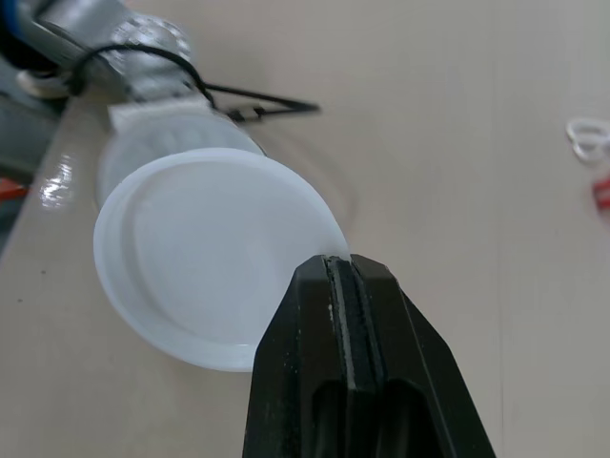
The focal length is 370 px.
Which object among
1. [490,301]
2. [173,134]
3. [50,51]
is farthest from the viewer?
[490,301]

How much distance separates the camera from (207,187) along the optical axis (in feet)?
0.34

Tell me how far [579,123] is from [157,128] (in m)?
0.43

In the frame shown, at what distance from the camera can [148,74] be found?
235 mm

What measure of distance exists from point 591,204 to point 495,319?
6.70 inches

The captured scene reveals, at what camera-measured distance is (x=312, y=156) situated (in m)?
0.31

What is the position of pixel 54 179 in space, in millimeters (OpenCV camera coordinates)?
(-183, -37, 268)

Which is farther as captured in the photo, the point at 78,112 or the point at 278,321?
the point at 78,112

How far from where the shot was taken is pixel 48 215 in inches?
10.20

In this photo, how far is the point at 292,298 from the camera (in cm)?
7.5

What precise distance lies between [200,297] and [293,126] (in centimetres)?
22.8

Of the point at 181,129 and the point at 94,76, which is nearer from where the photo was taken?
the point at 181,129

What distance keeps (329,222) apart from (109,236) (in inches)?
2.46

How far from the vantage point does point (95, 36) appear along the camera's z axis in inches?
9.33

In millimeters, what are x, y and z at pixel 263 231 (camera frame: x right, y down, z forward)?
(-13, 0, 108)

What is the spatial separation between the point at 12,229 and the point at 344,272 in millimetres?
273

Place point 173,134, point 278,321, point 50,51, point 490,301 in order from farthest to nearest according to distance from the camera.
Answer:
point 490,301
point 50,51
point 173,134
point 278,321

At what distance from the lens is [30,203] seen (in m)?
0.26

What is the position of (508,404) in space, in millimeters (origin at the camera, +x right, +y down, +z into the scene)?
(155, 134, 284)

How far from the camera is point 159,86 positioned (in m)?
0.23

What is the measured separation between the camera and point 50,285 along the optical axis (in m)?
0.24

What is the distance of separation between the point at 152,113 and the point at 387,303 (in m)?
0.17

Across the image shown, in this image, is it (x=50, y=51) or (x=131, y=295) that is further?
(x=50, y=51)
